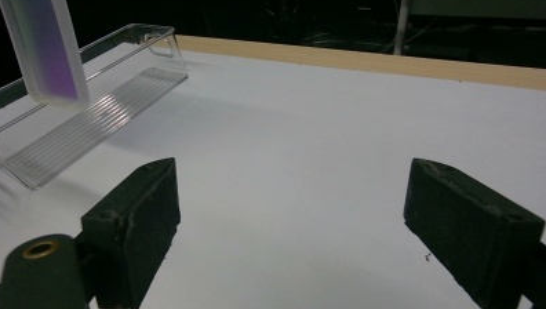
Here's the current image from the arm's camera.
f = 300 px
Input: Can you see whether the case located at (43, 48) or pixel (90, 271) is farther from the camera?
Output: The case located at (43, 48) is more distant.
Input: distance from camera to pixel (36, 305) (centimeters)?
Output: Around 4.5 centimeters.
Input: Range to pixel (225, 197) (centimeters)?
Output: Around 26.8 centimeters.
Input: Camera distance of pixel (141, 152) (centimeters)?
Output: Estimated at 33.2 centimeters.
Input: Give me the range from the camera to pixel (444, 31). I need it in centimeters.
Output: Around 181.0 centimeters.
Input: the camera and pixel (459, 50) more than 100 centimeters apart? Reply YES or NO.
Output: YES
